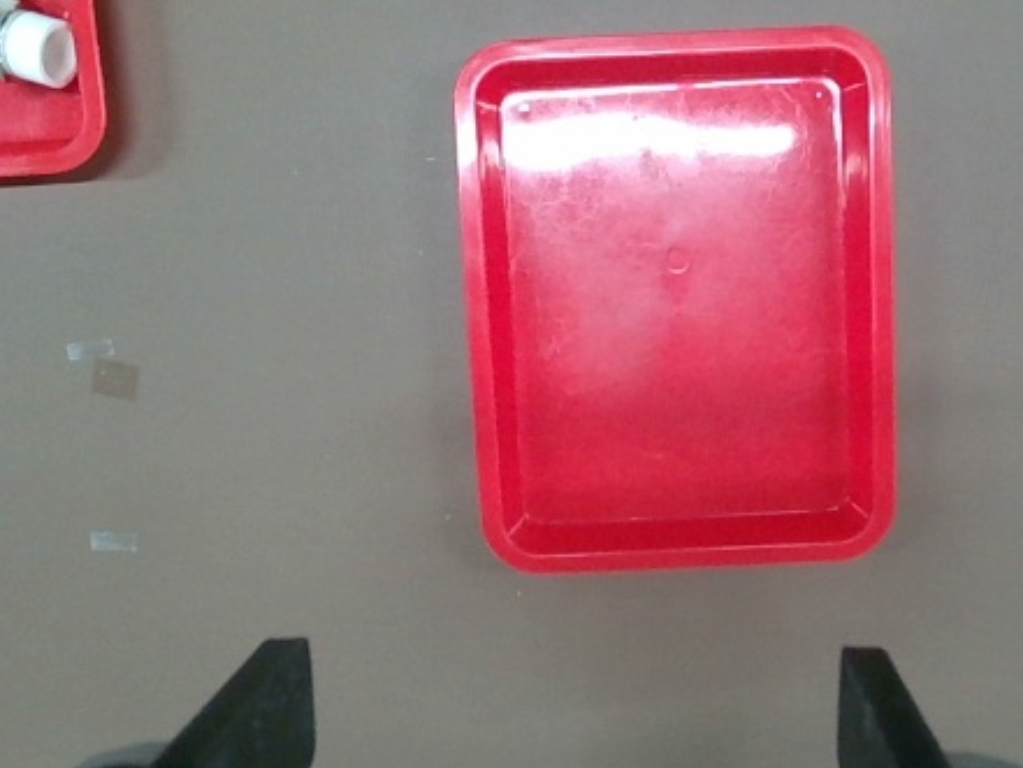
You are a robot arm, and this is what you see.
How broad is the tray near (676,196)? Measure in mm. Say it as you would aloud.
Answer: two hundred fifty-eight millimetres
